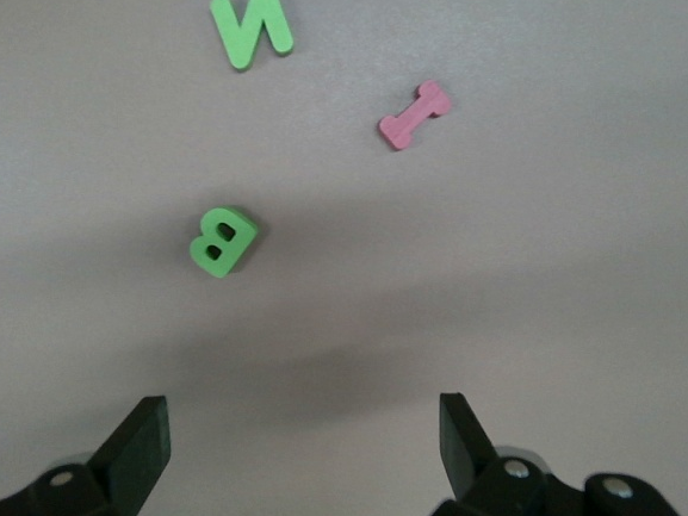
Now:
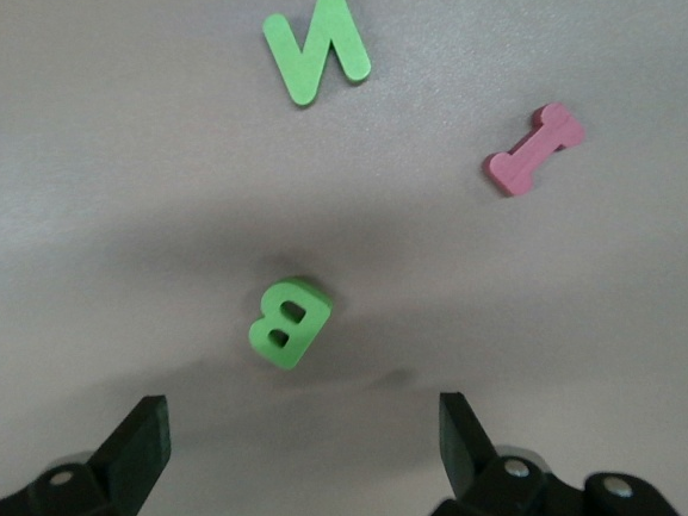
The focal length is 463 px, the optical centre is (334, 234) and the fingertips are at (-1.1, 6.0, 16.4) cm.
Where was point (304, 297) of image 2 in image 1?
[235, 220]
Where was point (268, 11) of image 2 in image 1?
out of view
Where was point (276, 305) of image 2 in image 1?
[212, 226]
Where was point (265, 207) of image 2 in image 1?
[207, 148]
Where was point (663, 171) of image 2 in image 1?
[511, 138]
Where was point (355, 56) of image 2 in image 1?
[282, 33]
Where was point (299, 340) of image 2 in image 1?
[230, 254]
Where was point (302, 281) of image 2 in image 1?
[234, 209]
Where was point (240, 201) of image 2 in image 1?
[187, 143]
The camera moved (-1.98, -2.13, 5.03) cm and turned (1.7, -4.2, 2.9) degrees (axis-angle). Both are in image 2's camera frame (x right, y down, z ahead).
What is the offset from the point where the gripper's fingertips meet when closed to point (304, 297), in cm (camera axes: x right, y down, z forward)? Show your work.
Same point in image 1: (235, 220)
Lens distortion: small
Without the rotation = (235, 220) rotated by (-1.7, 4.2, -2.9) degrees = (270, 238)
Disparity in y = 238 - 297 = -59 px
Pixels from centre = 238 - 234 = 4 px
Depth = (focal length * move down - pixels from centre * move ahead) / disparity = (463 * (-2.13) - 4 * 5.03) / (-59) = (-986.19 - 20.12) / (-59) = -1006.31 / (-59) = 17.1 cm
Right of the camera = (x - centre x) * depth / focal length = (304 - 334) * 17.1 / 463 = -1.1 cm
Down from the camera = (y - centre y) * depth / focal length = (297 - 234) * 17.1 / 463 = 2.3 cm
Offset = (right, down, depth) - fingertips = (-1.1, 2.3, 17.1) - (-1.1, 6.0, 16.4) = (0.0, -3.7, 0.7) cm
Is that point where the fingertips would close? no
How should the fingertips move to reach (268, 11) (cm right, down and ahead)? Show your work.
Same point in image 1: out of view, so can't triangulate
Estimated depth ≈ 16.1 cm
Right of the camera = (x - centre x) * depth / focal length = (268 - 334) * 16.1 / 463 = -2.3 cm
Down from the camera = (y - centre y) * depth / focal length = (11 - 234) * 16.1 / 463 = -7.8 cm
Offset = (right, down, depth) - fingertips = (-2.3, -7.8, 16.1) - (-1.1, 6.0, 16.4) = (-1.2, -13.8, -0.3) cm
Is that point where the fingertips would close? no
